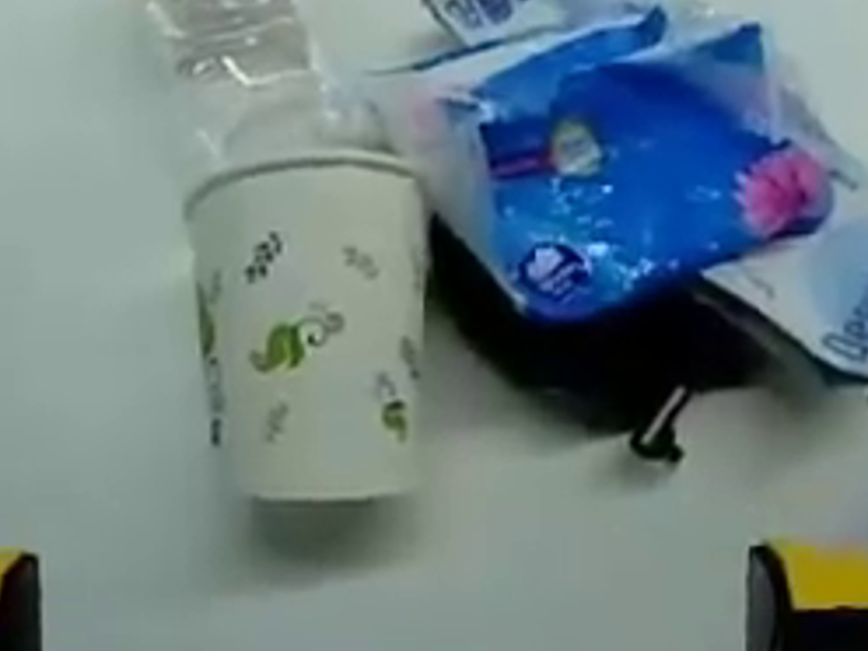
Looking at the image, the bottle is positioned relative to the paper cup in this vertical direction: up.
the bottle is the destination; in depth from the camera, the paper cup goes farther
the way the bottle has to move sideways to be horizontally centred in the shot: right.
